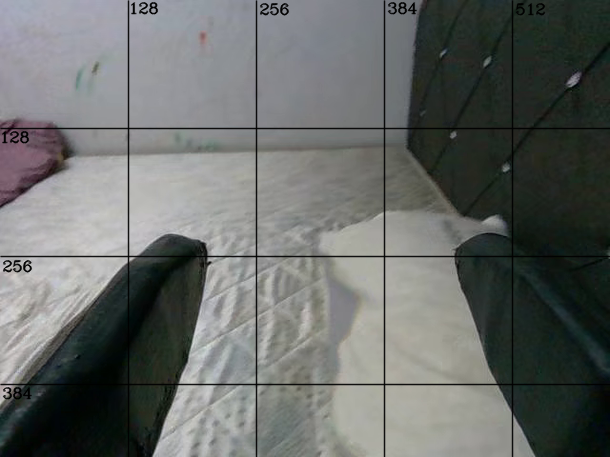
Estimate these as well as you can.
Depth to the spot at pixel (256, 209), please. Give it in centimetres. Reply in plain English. The distance from the camera to the spot at pixel (256, 209) is 98.9 cm.
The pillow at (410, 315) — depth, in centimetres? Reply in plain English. The z-distance from the camera to the pillow at (410, 315) is 42.2 cm.
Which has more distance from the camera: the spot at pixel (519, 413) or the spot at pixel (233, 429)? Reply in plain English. Comparing the spot at pixel (233, 429) with the spot at pixel (519, 413), the object at greater depth is the spot at pixel (233, 429).
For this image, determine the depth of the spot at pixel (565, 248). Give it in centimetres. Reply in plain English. The depth of the spot at pixel (565, 248) is 56.2 cm.
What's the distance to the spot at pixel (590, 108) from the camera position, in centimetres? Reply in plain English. The camera is separated from the spot at pixel (590, 108) by 50.8 cm.
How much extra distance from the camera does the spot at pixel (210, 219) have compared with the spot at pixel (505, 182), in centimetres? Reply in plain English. Subtracting the depth of the spot at pixel (505, 182) from that of the spot at pixel (210, 219) gives 23.8 cm.
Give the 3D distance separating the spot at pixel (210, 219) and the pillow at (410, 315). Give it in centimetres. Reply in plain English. distance from the spot at pixel (210, 219) to the pillow at (410, 315) is roughly 64.4 cm
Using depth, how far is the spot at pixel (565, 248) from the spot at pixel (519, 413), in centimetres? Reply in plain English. The spot at pixel (519, 413) lies at a distance from the spot at pixel (565, 248) of about 58.6 cm.
